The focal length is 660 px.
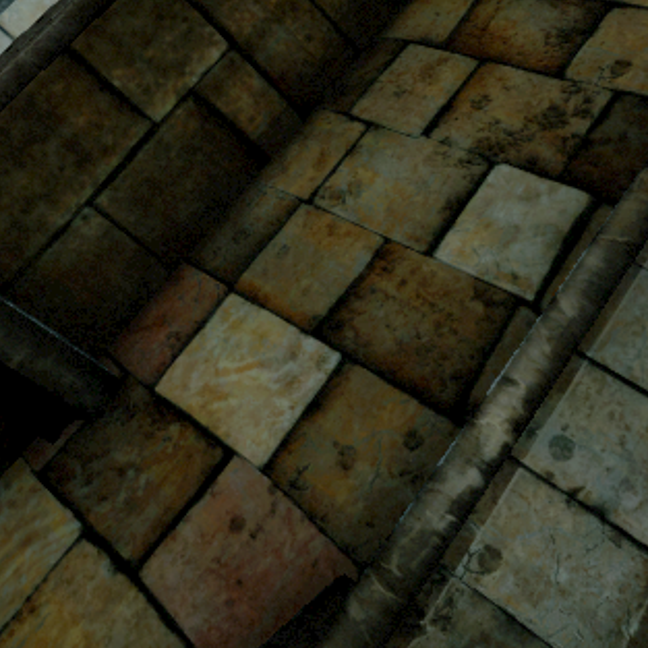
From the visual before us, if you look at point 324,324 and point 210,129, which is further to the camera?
point 210,129

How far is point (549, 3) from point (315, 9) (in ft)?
3.23

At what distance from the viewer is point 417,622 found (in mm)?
1489

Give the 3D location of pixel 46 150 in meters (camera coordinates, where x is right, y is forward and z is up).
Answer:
(-0.98, 2.49, 0.63)

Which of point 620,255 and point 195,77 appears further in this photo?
point 195,77

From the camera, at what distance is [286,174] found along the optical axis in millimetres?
2674

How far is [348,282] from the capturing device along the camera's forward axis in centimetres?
230

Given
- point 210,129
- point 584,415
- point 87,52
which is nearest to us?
point 584,415

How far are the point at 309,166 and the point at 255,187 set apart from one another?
0.25 metres

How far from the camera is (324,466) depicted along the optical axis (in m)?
2.03

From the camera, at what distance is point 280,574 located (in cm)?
194

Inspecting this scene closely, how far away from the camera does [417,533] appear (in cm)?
152

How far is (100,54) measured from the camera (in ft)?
8.21

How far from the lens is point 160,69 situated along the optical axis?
2585mm

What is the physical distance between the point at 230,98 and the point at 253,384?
47.3 inches

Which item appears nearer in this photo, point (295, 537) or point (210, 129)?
point (295, 537)

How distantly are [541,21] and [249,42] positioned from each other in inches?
46.8

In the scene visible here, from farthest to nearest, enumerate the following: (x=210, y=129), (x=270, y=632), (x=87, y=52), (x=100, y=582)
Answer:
(x=210, y=129)
(x=87, y=52)
(x=100, y=582)
(x=270, y=632)

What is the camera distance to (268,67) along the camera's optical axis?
8.98ft

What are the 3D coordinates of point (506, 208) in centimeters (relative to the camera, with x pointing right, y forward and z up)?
(63, 217, 40)

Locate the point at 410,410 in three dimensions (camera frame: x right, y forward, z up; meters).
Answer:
(0.27, 1.99, -0.25)

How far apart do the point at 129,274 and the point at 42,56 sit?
819 mm

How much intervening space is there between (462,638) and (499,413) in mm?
492
